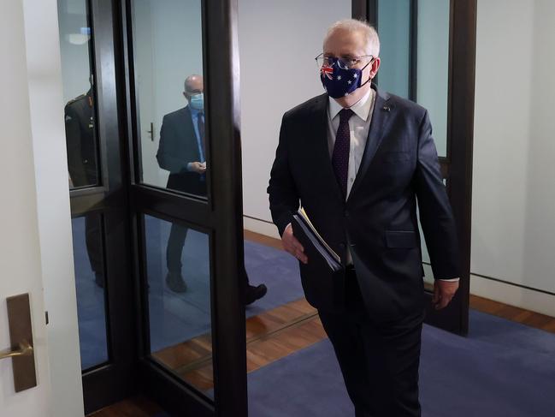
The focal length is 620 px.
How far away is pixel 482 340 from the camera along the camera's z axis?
10.2 feet

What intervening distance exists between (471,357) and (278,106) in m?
2.89

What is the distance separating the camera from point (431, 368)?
2.80 m

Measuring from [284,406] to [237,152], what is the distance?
116 centimetres

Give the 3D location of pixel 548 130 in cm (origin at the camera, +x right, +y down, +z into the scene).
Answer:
(141, -40, 321)

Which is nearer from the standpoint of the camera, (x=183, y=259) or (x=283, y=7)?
(x=183, y=259)

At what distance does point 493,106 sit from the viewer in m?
3.44

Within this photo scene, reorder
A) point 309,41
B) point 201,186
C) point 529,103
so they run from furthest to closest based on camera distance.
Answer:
point 309,41
point 529,103
point 201,186

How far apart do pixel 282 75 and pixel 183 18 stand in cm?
306

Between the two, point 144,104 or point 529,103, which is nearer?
point 144,104

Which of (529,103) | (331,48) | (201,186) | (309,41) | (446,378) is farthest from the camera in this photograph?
(309,41)

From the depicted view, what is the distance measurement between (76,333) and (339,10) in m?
3.28

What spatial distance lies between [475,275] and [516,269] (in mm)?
275

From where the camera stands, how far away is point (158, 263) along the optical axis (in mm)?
2467

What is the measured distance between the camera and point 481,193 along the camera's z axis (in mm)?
3568

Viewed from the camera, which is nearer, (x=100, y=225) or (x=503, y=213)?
(x=100, y=225)

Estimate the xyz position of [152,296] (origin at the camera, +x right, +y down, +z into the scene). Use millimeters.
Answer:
(-510, 360, 2523)

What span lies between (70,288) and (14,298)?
0.84 metres

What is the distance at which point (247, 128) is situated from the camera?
5.54m

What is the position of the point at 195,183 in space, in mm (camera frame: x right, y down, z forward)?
(-284, -86, 2137)

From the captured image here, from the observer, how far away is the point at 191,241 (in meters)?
2.23

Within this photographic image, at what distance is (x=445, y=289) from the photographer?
5.97 feet

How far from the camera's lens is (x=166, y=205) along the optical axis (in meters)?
2.28
